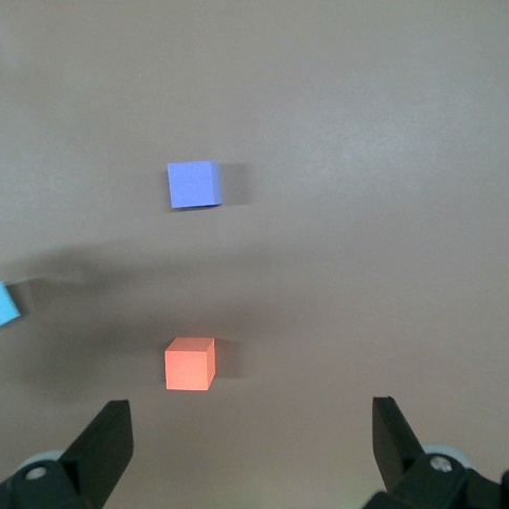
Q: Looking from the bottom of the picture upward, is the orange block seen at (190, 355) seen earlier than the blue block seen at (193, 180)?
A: yes
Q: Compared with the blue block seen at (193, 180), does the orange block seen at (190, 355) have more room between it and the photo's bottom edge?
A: no
